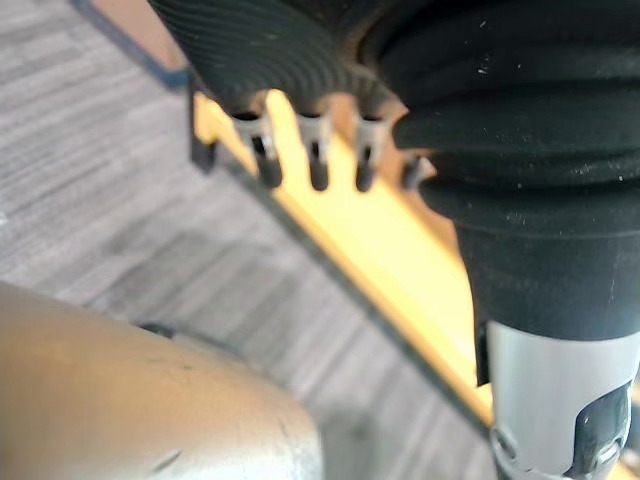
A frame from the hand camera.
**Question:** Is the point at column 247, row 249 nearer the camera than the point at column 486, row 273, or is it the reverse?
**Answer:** Closer: the point at column 486, row 273

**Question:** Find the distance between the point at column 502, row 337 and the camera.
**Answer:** The point at column 502, row 337 sits about 3.0 inches away.

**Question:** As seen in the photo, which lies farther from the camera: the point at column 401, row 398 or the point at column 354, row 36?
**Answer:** The point at column 401, row 398 is deeper.

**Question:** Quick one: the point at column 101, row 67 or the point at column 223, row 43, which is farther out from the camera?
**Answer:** The point at column 101, row 67, by depth.

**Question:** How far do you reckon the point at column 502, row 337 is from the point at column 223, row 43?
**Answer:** Around 4.1 inches.

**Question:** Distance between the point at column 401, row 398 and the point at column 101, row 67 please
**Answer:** Looks like 37.8 inches.

